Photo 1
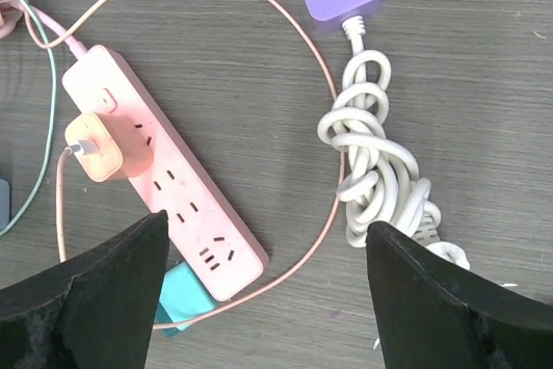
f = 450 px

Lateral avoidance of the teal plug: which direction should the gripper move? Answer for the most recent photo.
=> right
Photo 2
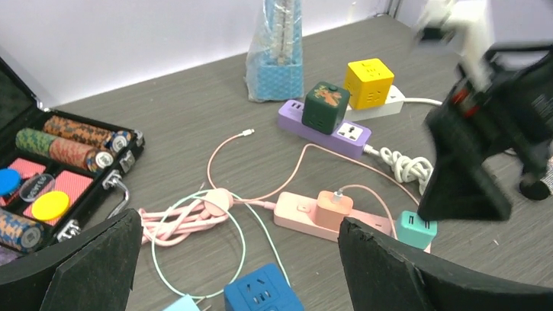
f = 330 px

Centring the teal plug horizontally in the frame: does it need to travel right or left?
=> left
